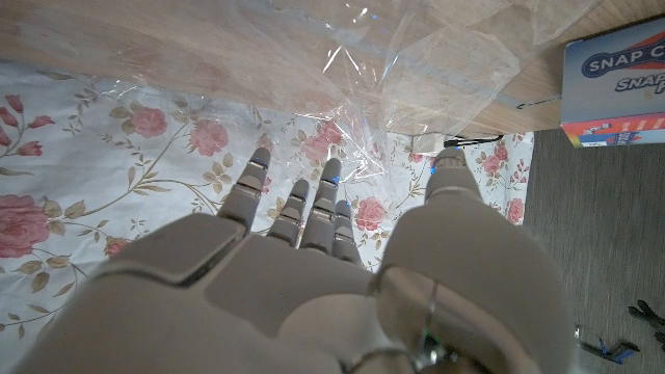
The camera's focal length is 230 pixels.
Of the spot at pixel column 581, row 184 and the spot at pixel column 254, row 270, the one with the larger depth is the spot at pixel column 581, row 184.
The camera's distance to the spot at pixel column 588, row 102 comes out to 195 mm.
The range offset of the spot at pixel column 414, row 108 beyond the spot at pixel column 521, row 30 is 203 mm.
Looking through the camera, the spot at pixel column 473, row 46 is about 209 mm away.
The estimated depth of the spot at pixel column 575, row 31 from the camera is 190 mm.
